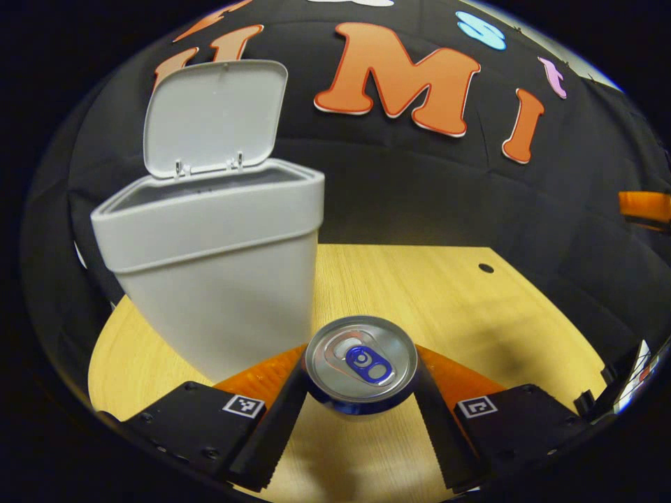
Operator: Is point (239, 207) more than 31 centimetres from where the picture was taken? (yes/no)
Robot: no
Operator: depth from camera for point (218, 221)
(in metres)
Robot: 0.143 metres
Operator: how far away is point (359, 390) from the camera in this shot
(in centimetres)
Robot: 9.4 centimetres
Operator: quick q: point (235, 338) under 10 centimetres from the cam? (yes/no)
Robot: no
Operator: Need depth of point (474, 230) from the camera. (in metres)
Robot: 0.656 metres
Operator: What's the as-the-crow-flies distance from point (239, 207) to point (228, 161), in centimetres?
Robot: 20.4 centimetres
